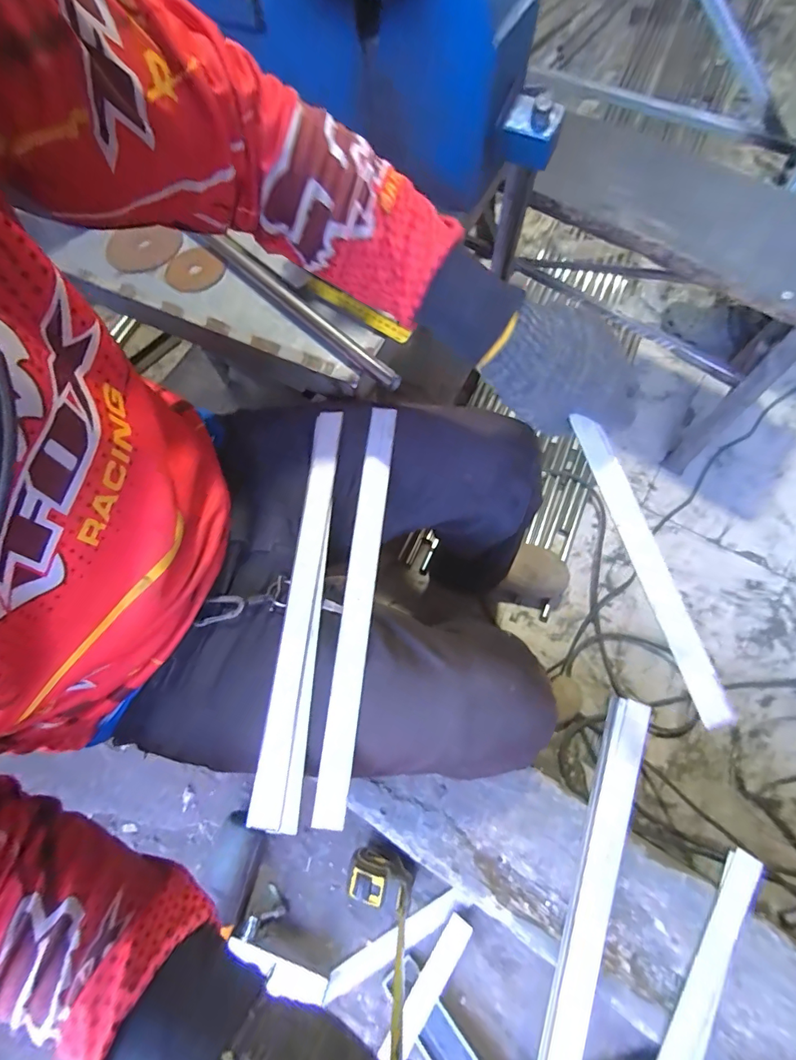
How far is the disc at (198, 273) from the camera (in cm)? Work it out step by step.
Edges: (164, 272), (225, 271)
Actual size: about 7.6 cm
Size in pixels = sqrt((225 - 164)^2 + (272 - 271)^2) = 61 px
Focal length: about 440 px
Depth = focal length * actual size / size in pixels = 440 * 7.6 / 61 = 54.8 cm
